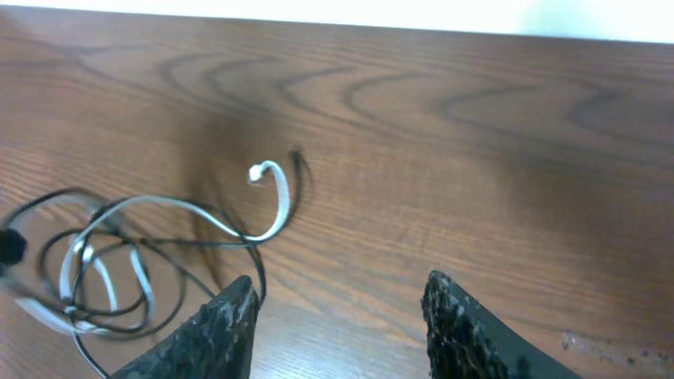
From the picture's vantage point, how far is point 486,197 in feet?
1.107

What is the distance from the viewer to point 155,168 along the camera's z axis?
450 mm

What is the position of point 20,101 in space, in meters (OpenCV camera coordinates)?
(-0.522, -0.144, 0.564)

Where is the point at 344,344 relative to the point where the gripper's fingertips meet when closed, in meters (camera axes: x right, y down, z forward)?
(0.011, 0.116, 0.232)

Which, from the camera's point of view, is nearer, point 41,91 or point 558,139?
point 558,139

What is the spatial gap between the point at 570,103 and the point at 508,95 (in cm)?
5.9

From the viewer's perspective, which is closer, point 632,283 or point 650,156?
point 632,283

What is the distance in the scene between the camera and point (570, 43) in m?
0.365

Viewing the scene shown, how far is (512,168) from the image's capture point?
0.340 metres

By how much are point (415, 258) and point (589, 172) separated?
0.601 ft

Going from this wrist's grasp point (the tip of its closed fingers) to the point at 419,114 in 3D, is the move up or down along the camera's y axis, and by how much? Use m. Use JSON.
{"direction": "up", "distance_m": 0.117}

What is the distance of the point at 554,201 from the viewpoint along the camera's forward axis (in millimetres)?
321

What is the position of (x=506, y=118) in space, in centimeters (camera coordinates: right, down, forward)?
(18.1, -7.3, 35.7)

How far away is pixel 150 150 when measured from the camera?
1.518ft

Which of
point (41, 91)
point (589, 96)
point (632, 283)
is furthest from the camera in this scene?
point (41, 91)

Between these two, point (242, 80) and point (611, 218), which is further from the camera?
point (242, 80)

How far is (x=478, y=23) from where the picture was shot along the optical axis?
1.270ft

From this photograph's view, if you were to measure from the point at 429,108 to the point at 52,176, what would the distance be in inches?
20.99

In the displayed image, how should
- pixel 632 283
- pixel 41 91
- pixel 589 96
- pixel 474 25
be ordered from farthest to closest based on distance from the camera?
pixel 41 91 → pixel 474 25 → pixel 589 96 → pixel 632 283

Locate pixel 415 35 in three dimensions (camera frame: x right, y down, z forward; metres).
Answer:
(0.100, -0.187, 0.416)

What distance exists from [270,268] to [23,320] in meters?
0.336

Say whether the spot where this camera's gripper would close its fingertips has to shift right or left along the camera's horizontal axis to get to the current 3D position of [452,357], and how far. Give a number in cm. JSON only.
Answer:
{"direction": "right", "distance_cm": 2.8}

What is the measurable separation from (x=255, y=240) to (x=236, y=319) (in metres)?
0.307

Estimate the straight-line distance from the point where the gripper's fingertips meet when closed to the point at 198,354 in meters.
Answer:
0.041

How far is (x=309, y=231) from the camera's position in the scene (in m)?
0.371

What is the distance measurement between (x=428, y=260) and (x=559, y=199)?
0.136 m

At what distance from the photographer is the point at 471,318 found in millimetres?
69
